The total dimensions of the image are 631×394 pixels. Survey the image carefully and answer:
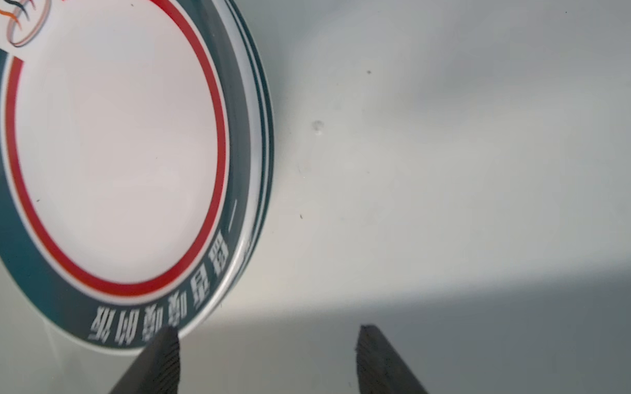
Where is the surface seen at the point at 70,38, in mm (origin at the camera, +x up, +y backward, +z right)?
(77, -157, -128)

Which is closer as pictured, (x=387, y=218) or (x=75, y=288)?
(x=387, y=218)

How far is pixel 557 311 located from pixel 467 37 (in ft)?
0.322

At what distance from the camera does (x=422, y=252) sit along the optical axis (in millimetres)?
155

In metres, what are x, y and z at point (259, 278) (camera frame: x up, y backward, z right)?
(-0.038, -0.182, -0.030)

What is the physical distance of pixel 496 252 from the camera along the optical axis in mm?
146

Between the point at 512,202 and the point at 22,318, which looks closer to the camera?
the point at 512,202

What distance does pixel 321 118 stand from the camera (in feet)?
0.502

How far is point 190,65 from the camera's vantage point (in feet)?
0.466

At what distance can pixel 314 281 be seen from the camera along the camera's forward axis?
0.173 meters

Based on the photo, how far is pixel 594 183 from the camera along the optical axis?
13.2cm

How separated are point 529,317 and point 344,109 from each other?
10.1 cm

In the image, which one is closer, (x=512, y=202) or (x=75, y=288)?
(x=512, y=202)

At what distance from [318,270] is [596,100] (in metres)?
0.119

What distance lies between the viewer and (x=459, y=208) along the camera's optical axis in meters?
0.146

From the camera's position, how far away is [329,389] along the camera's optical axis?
18.4cm

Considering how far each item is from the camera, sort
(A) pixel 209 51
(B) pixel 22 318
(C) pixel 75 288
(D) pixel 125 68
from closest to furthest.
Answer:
1. (A) pixel 209 51
2. (D) pixel 125 68
3. (C) pixel 75 288
4. (B) pixel 22 318

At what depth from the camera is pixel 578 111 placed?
12.7 cm

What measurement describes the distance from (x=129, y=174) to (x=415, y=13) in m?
0.146

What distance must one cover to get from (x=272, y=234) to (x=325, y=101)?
2.59 inches

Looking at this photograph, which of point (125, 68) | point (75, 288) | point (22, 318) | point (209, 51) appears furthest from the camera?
point (22, 318)

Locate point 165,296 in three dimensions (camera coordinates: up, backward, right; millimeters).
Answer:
(-43, -163, -71)
